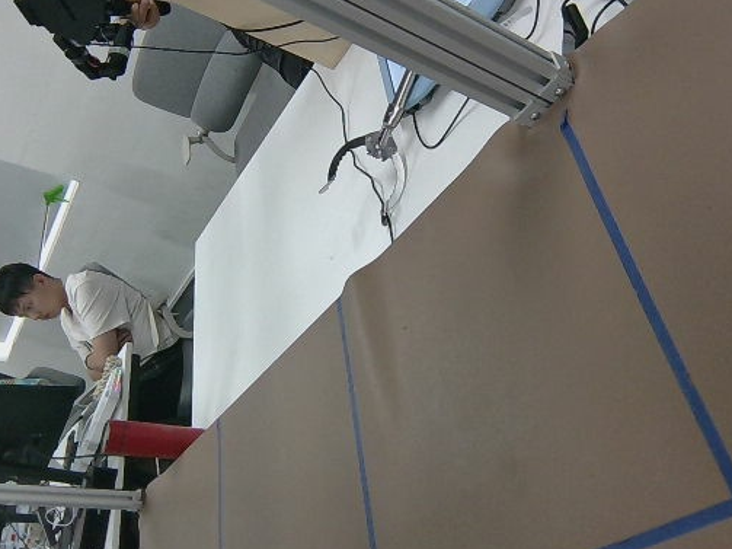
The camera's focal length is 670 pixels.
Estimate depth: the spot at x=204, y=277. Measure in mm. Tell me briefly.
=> The spot at x=204, y=277 sits 1709 mm from the camera.
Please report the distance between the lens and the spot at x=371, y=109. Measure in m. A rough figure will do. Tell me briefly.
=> The spot at x=371, y=109 is at a depth of 1.15 m.
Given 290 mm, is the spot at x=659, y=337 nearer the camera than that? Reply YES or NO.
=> NO
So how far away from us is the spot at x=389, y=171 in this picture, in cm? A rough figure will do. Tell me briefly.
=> From the lens, the spot at x=389, y=171 is about 106 cm away.
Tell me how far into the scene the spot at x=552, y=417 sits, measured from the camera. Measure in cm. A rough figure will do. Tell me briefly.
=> The camera is separated from the spot at x=552, y=417 by 56 cm.
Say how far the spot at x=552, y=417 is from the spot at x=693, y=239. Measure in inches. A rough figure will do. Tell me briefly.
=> The spot at x=693, y=239 lies at a distance from the spot at x=552, y=417 of about 7 in.
